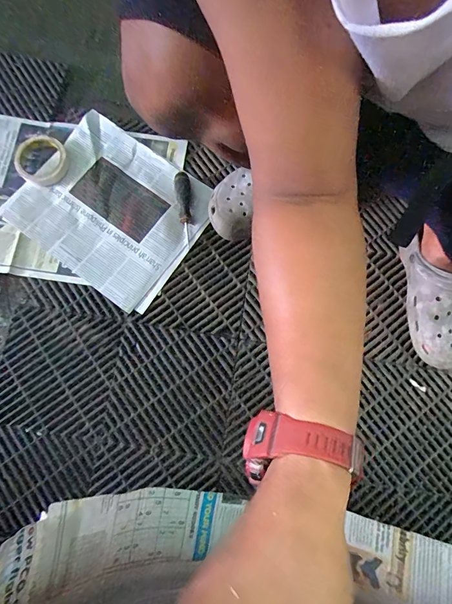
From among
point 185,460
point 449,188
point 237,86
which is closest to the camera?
point 237,86

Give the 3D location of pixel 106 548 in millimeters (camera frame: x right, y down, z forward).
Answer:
(-114, 235, 352)

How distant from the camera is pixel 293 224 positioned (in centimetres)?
29.2

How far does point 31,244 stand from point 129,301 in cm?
21.5

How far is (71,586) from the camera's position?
0.318 metres

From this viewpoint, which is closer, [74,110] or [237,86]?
[237,86]

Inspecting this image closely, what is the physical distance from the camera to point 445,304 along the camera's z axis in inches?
24.11

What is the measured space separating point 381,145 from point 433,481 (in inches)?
21.50

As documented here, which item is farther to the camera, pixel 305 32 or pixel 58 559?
pixel 58 559

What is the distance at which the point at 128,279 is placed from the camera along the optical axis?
0.670 metres

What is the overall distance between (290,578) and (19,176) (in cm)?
79.0

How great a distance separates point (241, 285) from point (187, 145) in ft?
0.990

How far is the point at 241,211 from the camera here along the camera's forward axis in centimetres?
65.4

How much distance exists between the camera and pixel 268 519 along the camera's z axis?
200 mm

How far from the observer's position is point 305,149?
0.881 feet

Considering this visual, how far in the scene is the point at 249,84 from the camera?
26.0 cm

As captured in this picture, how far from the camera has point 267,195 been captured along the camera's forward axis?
30.4cm

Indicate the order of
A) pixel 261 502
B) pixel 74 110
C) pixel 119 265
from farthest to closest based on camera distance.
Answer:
pixel 74 110 → pixel 119 265 → pixel 261 502

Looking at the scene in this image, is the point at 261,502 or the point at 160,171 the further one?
the point at 160,171

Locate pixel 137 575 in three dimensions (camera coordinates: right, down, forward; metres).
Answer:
(-0.089, 0.273, 0.369)

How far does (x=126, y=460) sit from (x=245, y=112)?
0.542 m

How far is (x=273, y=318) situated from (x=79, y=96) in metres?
0.714

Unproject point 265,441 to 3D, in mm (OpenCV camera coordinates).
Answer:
(25, 90, 238)
